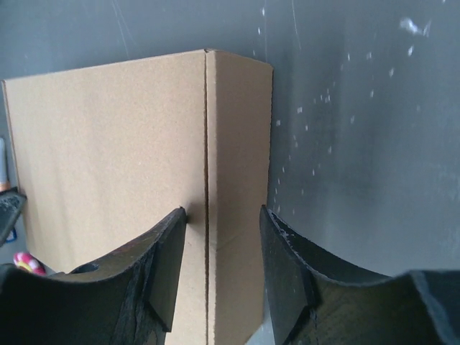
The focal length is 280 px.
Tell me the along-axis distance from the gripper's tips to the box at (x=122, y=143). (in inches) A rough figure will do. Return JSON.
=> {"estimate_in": 2}
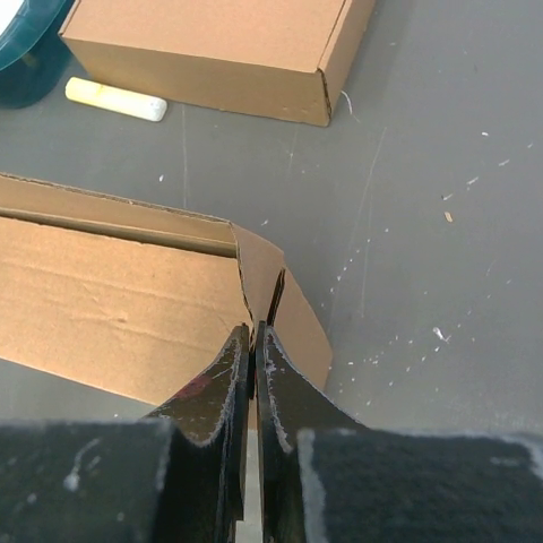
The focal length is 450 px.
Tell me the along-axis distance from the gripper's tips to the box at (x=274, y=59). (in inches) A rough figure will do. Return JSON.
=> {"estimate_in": 10}
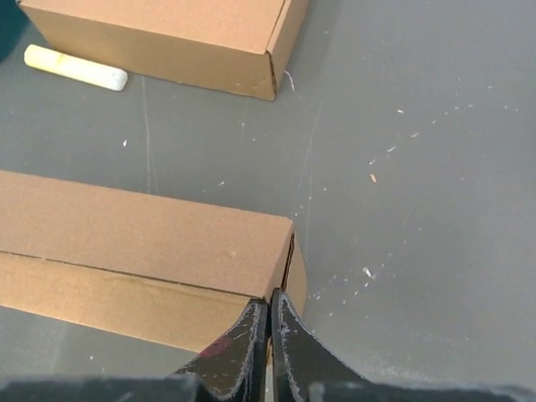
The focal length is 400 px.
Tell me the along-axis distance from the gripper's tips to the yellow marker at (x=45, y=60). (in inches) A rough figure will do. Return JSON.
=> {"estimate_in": 13}
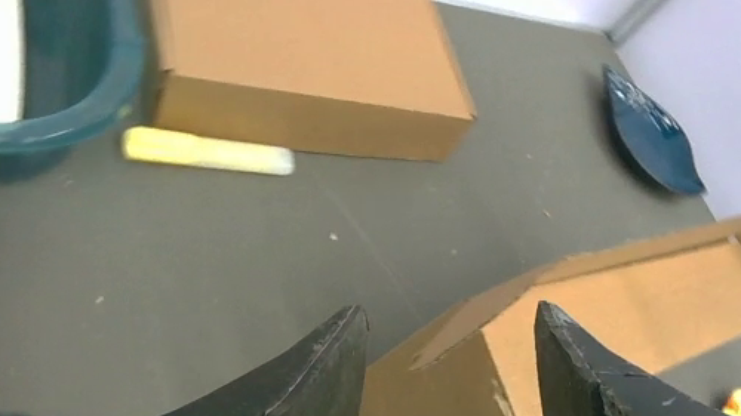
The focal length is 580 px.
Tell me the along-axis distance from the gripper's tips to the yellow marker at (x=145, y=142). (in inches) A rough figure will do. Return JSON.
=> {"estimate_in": 9}
